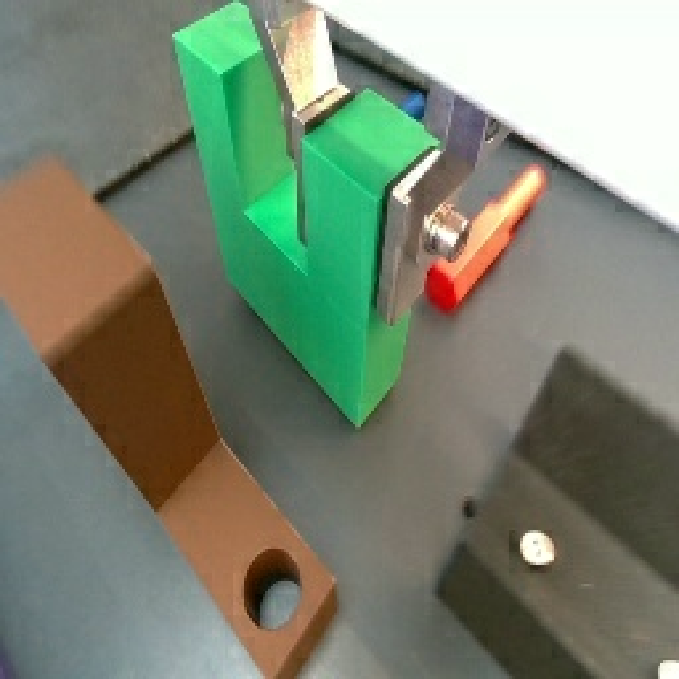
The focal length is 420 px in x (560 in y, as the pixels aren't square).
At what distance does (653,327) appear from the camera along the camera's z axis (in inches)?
8.61

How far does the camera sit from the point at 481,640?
148 millimetres

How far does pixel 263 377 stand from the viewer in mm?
210

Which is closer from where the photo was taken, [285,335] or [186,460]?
[186,460]

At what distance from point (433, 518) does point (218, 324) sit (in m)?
0.133

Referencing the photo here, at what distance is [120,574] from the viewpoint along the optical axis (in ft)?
0.548

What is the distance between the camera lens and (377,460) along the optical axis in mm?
188

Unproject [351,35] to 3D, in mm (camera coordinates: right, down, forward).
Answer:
(17, -201, 360)

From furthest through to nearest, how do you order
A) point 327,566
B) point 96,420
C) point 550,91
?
1. point 327,566
2. point 96,420
3. point 550,91

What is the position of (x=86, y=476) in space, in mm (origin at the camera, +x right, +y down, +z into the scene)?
(-111, 46, 187)

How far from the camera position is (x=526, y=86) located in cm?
6.6

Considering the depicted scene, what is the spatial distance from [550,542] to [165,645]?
0.147 meters

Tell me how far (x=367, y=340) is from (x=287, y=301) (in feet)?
0.169

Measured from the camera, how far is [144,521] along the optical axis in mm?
177

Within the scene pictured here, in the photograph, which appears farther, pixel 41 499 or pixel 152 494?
pixel 41 499

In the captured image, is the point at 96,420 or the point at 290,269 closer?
the point at 96,420

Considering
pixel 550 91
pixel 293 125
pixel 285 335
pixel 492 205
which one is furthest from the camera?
pixel 492 205

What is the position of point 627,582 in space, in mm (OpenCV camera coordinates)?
(111, 68, 154)

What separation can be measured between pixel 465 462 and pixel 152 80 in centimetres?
28.2

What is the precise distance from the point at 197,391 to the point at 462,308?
150mm

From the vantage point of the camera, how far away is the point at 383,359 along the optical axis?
18.6 cm

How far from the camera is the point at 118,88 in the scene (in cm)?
28.1

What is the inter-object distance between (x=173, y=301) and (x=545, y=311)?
0.207 m
